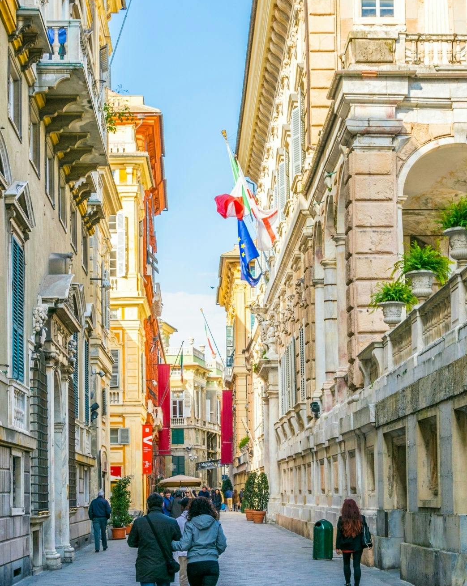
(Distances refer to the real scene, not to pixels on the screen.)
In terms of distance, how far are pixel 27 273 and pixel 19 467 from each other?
3665 millimetres

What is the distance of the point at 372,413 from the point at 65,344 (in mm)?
7790

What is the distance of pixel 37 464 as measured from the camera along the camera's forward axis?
24.9 meters

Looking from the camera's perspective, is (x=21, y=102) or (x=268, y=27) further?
(x=268, y=27)

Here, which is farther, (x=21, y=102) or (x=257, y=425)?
(x=257, y=425)

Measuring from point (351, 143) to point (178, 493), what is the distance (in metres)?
12.9

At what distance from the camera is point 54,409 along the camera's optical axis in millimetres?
28238

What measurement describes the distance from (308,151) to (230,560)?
1323cm

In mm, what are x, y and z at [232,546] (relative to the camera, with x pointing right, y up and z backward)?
(-24, -6436, -33981)

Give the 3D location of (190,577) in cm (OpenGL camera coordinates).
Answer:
(-44, -294, -1383)

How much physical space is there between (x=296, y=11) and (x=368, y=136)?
13.6 meters

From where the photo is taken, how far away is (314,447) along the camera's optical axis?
3611 centimetres

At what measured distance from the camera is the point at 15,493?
73.2ft

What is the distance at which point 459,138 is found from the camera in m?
27.6

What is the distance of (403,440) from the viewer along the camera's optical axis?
73.2 ft

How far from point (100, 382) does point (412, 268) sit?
2452cm

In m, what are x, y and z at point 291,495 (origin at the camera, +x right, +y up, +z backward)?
(2.00, -7.03, -46.29)

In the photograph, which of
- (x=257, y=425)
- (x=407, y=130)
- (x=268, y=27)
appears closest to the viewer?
(x=407, y=130)

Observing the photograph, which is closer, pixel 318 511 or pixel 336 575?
pixel 336 575

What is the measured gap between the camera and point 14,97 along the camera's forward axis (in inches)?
914

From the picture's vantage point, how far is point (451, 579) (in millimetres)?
17030

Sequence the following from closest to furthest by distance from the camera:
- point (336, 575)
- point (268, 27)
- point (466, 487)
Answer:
point (466, 487)
point (336, 575)
point (268, 27)

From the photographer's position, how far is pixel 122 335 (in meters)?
64.8
